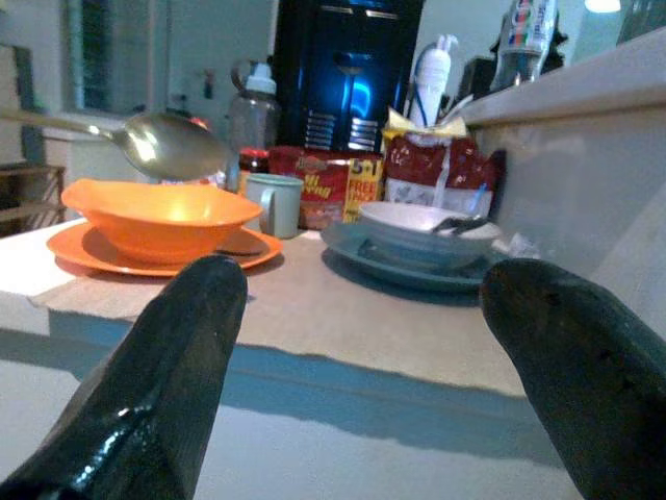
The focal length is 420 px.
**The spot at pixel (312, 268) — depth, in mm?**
about 457 mm

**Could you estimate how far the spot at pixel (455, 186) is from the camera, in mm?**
about 594 mm

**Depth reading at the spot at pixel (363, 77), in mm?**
about 781 mm

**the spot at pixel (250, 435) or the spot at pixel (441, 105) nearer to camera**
the spot at pixel (250, 435)

